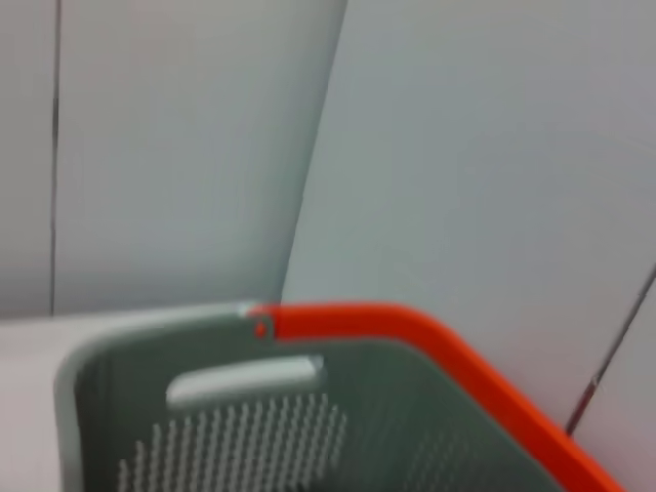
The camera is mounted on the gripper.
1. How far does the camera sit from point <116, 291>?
0.708 m
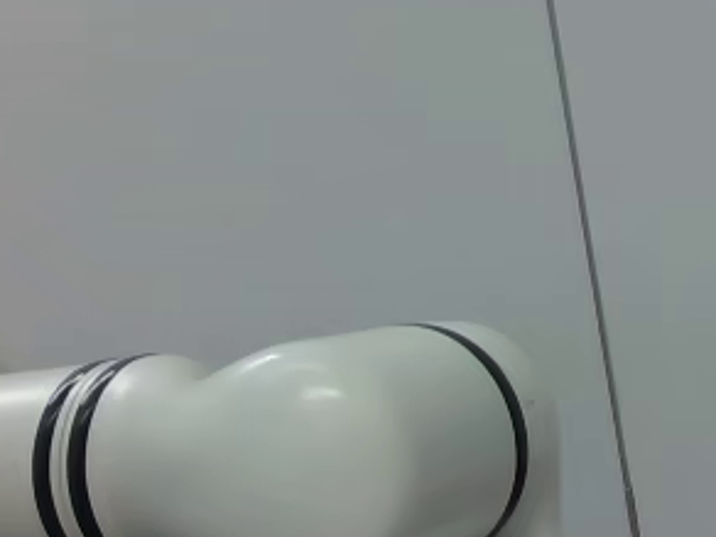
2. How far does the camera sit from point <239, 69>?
0.858 m
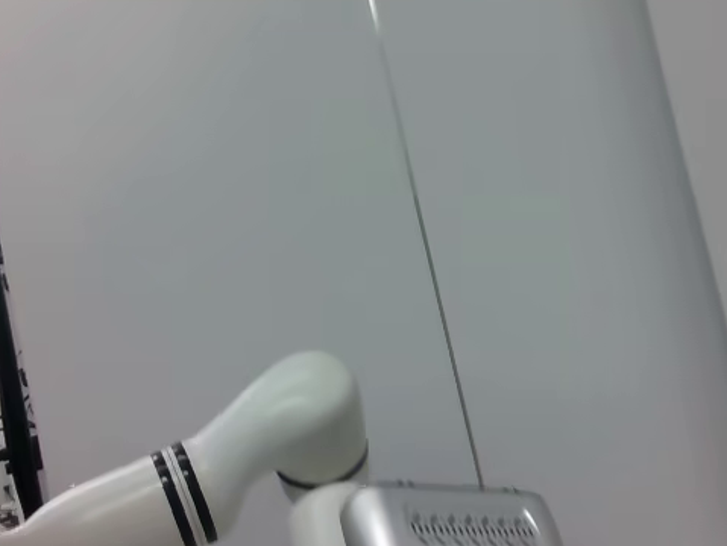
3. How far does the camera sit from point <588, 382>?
0.877 m
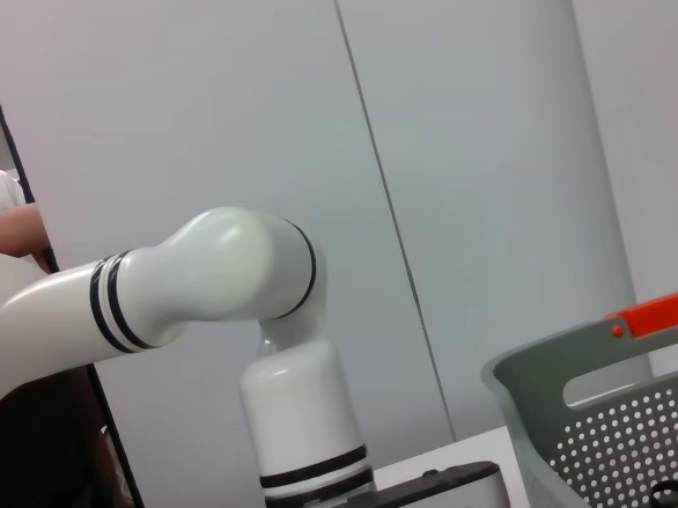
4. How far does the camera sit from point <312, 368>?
0.454 m
